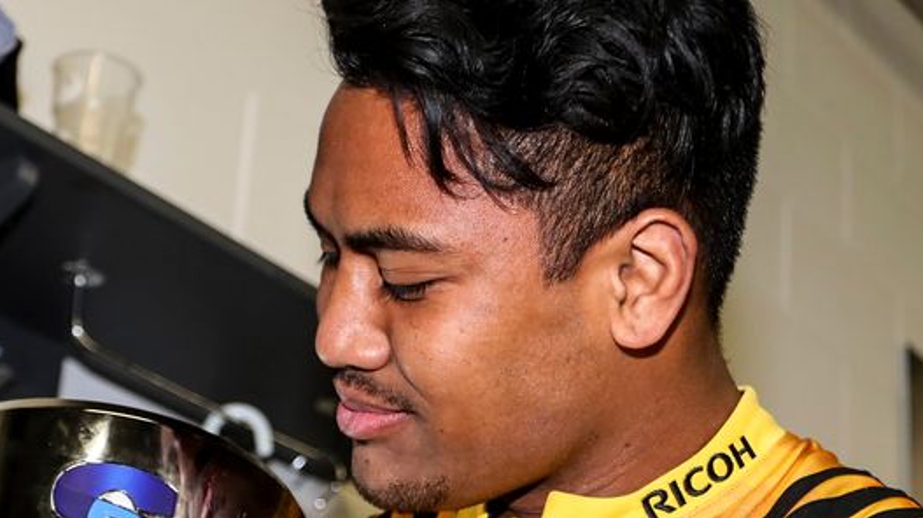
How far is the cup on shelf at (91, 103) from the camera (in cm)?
150.0
